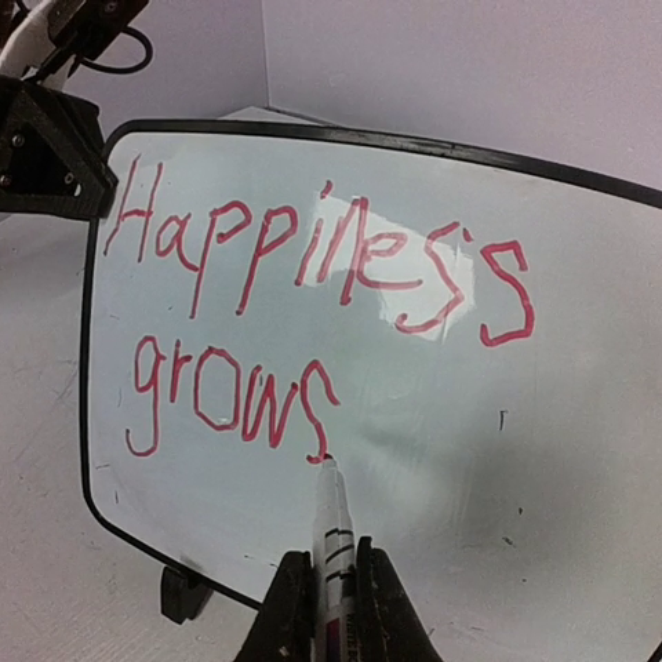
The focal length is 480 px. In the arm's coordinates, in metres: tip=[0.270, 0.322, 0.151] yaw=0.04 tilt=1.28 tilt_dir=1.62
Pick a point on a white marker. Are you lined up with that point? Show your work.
White marker: pixel (334, 550)
Where the gripper would land if it went straight down: (342, 660)
Error right in the picture ≈ -0.002 m
Error up in the picture ≈ 0.001 m
Picture right, in the arm's axes = (cos(yaw), sin(yaw)) = (cos(0.04), sin(0.04)) = (0.999, 0.040)
Picture up, in the arm's axes = (-sin(yaw), cos(yaw)) = (-0.040, 0.999)
Move = error right × picture right + error up × picture up = -0.002 × (0.999, 0.040) + 0.001 × (-0.040, 0.999) = (-0.002, 0.001) m
Target = tip + move = (0.270, 0.322) + (-0.002, 0.001) = (0.268, 0.323) m
Length of the move = √((-0.002)² + 0.001²) = 0.002 m
Lined up (within 0.02 m)? 0.002 < 0.02, so yes
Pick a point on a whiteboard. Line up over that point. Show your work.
Whiteboard: pixel (527, 348)
Where the gripper would land if it went straight down: (342, 660)
Error right in the picture ≈ 0.060 m
Error up in the picture ≈ 0.067 m
Picture right, in the arm's axes = (cos(yaw), sin(yaw)) = (cos(0.04), sin(0.04)) = (0.999, 0.040)
Picture up, in the arm's axes = (-sin(yaw), cos(yaw)) = (-0.040, 0.999)
Move = error right × picture right + error up × picture up = 0.060 × (0.999, 0.040) + 0.067 × (-0.040, 0.999) = (0.057, 0.069) m
Target = tip + move = (0.270, 0.322) + (0.057, 0.069) = (0.327, 0.391) m
Length of the move = √(0.057² + 0.069²) = 0.089 m
Lined up before the move (within 0.02 m)? 0.089 ≥ 0.02, so no
